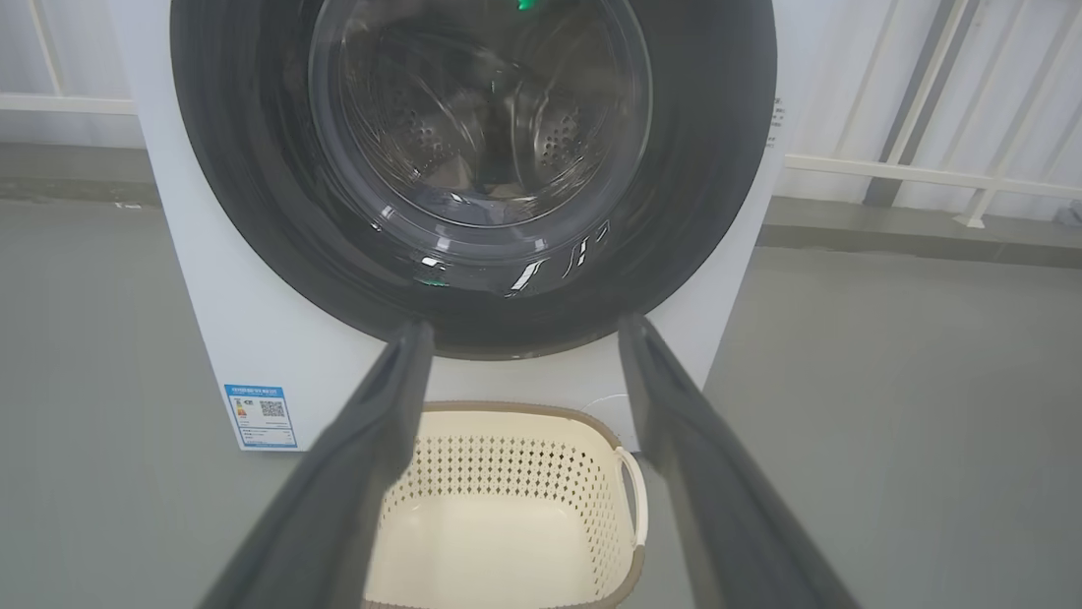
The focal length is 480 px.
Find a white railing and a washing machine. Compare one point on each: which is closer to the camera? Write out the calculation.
White railing: pixel (820, 154), depth ≈ 152.5 cm
Washing machine: pixel (466, 91), depth ≈ 44.7 cm
Comparison: 44.7 < 152.5
Answer: washing machine
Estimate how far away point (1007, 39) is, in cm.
130.1
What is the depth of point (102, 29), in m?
1.08
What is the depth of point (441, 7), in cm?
39.8
